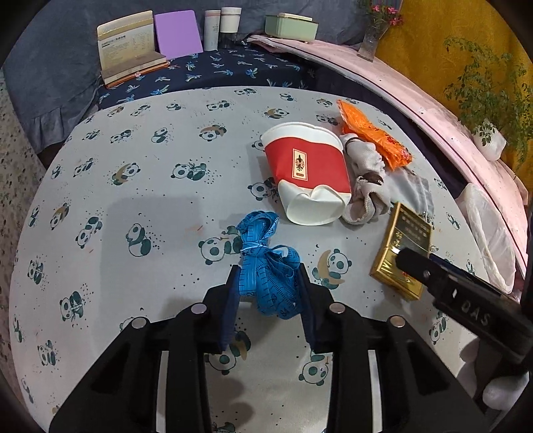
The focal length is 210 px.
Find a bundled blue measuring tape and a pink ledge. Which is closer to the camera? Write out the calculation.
Bundled blue measuring tape: pixel (266, 266), depth ~ 11.2 cm
Pink ledge: pixel (382, 83), depth ~ 40.0 cm
Comparison: 11.2 < 40.0
Answer: bundled blue measuring tape
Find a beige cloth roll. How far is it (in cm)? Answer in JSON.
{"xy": [364, 176], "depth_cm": 18.2}
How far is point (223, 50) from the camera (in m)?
0.605
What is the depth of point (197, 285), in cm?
13.5
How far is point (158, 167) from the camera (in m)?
0.191
